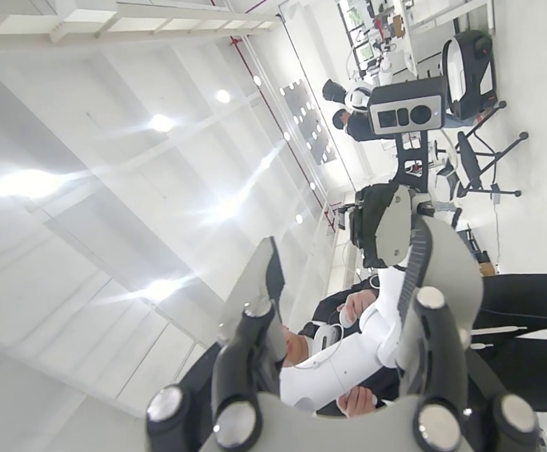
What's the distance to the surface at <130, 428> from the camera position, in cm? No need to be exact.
459 cm
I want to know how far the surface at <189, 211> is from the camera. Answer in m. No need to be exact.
5.55 m
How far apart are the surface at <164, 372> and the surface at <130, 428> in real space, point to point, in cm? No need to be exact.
81 cm
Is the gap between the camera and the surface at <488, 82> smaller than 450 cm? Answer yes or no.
yes
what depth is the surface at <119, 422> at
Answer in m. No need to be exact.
4.56 m
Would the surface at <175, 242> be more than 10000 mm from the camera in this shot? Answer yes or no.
no
